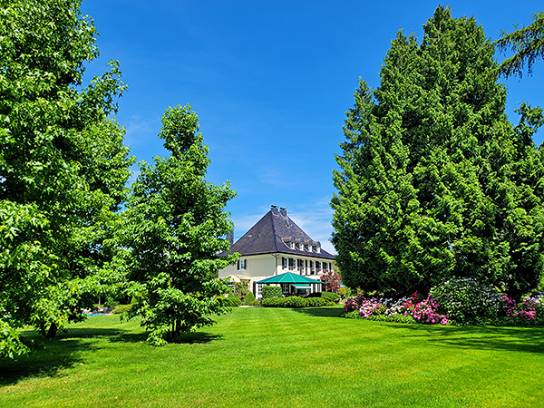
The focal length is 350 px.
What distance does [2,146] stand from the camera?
686 cm

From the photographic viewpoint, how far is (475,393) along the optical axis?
604cm

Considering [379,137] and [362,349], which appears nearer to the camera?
[362,349]

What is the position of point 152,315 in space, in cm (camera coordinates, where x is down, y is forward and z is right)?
(368, 1157, -395)

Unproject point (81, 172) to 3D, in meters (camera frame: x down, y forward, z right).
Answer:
(-1.22, 13.59, -7.44)

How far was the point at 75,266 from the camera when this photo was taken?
14.0 metres

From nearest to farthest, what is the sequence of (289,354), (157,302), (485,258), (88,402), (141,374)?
(88,402), (141,374), (289,354), (157,302), (485,258)

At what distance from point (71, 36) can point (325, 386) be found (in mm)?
11351

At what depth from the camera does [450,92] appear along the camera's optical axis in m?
21.1

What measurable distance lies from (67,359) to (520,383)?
10.8 m

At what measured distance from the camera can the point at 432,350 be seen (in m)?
10.0

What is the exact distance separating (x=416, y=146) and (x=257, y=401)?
19.4 m

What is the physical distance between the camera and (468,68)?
68.8 ft

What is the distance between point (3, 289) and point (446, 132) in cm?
2074

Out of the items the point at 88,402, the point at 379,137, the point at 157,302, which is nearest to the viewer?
the point at 88,402

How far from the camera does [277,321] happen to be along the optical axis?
19.9 metres

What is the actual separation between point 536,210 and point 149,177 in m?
18.1

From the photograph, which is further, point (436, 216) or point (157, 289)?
point (436, 216)

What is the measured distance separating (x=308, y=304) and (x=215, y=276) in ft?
68.5

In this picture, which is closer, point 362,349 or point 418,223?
point 362,349

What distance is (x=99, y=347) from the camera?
11.7 metres

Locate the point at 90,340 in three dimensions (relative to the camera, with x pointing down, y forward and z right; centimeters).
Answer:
(534, 1365, -711)

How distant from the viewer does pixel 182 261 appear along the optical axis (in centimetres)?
1213
